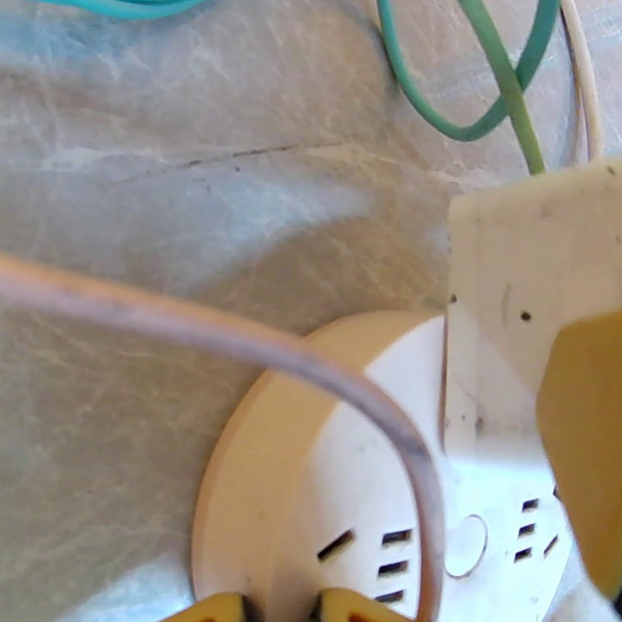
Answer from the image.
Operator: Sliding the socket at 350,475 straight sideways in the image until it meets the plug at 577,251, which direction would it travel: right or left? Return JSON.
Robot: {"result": "right"}
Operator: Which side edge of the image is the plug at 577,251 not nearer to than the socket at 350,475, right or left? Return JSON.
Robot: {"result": "left"}
